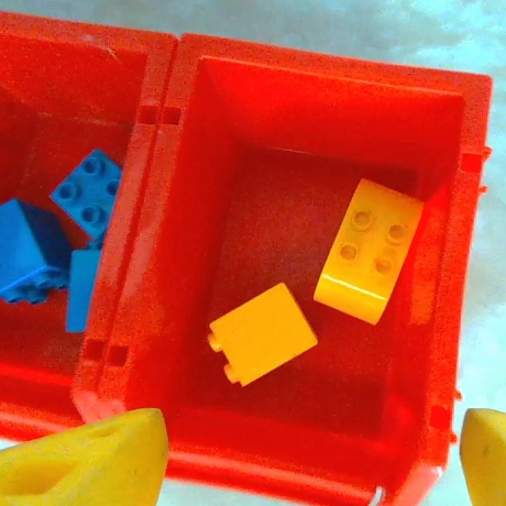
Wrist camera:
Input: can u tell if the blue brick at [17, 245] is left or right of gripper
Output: Left
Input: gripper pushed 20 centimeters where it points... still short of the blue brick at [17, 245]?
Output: No
